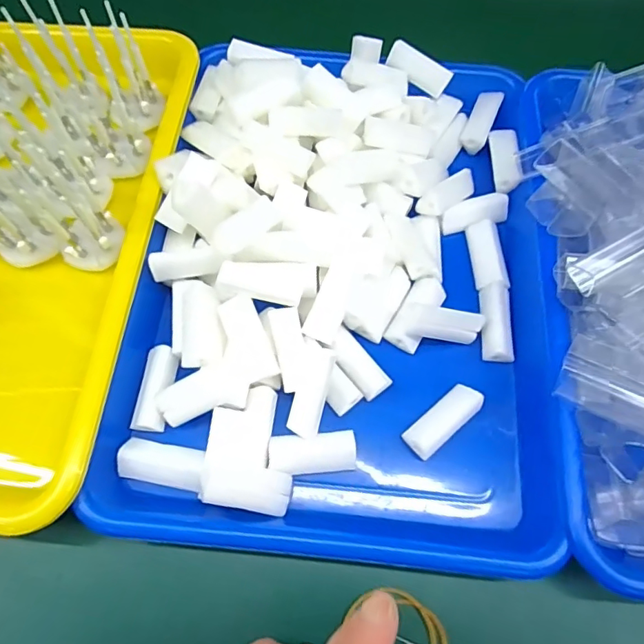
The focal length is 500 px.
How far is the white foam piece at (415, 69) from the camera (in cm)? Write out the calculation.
Edge pixels: (390, 50), (446, 87)
Physical size ~ 4.7 cm
Size in pixels = sqrt((446 - 390)**2 + (87 - 50)**2) = 67 px
Distance from the camera = focal length * physical size / size in pixels = 500 * 4.7 / 67 = 35.1 cm
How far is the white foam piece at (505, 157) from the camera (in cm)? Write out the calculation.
Edge pixels: (500, 129), (509, 192)
Physical size ~ 4.3 cm
Size in pixels = sqrt((509 - 500)**2 + (192 - 129)**2) = 64 px
Distance from the camera = focal length * physical size / size in pixels = 500 * 4.3 / 64 = 33.6 cm
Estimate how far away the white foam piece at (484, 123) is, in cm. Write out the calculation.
Edge pixels: (493, 92), (468, 154)
Physical size ~ 4.8 cm
Size in pixels = sqrt((493 - 468)**2 + (154 - 92)**2) = 67 px
Distance from the camera = focal length * physical size / size in pixels = 500 * 4.8 / 67 = 35.8 cm
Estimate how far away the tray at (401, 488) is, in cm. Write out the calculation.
Edge pixels: (448, 64), (448, 574)
Physical size ~ 30.2 cm
Size in pixels = 574 - 64 = 510 px
Distance from the camera = focal length * physical size / size in pixels = 500 * 30.2 / 510 = 29.6 cm
